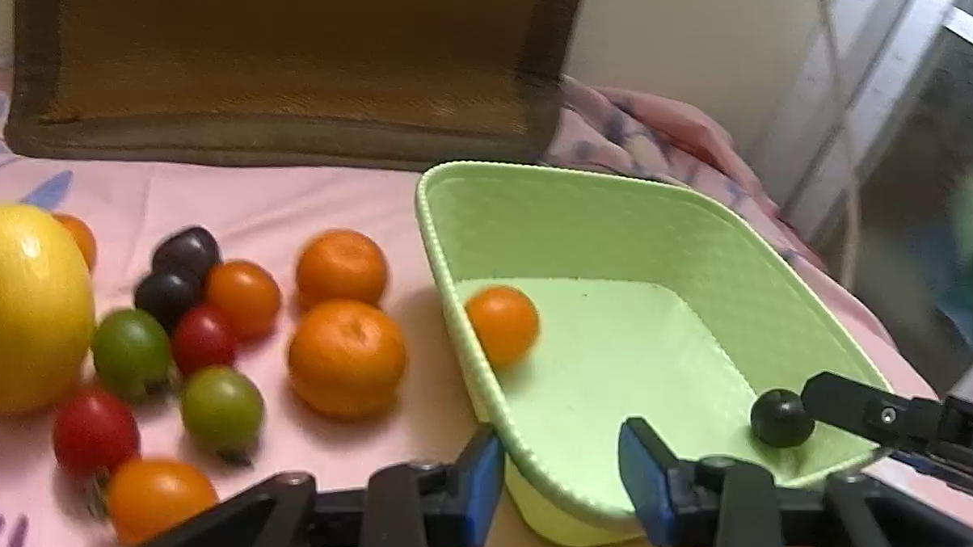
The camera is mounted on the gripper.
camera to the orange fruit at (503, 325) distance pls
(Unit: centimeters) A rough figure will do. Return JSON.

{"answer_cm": 21}

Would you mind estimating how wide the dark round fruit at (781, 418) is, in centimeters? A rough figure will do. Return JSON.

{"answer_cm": 2}

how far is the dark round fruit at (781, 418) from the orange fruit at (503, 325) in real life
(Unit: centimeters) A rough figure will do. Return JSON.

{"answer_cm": 12}

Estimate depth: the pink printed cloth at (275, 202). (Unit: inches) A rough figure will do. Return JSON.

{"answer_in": 10}

